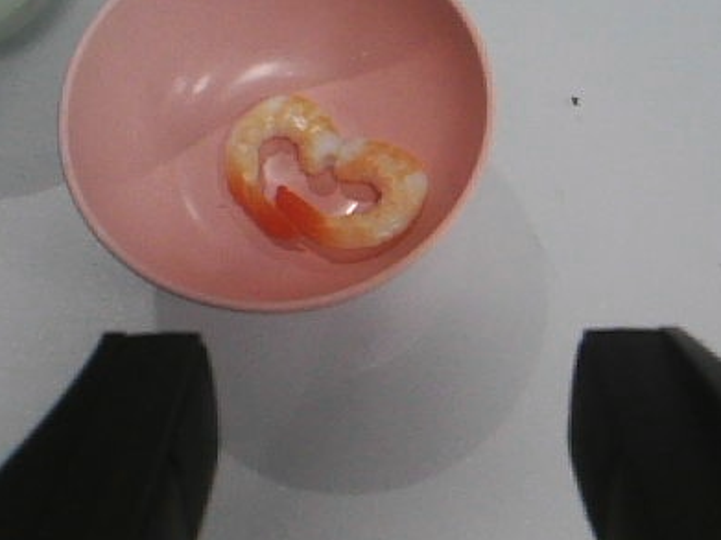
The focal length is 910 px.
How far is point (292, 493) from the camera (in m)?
0.291
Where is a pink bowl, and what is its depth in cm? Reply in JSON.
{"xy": [253, 13], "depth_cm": 32.5}
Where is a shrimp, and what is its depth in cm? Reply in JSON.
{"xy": [380, 164], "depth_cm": 31.6}
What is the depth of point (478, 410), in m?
0.299
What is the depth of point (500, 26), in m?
0.358
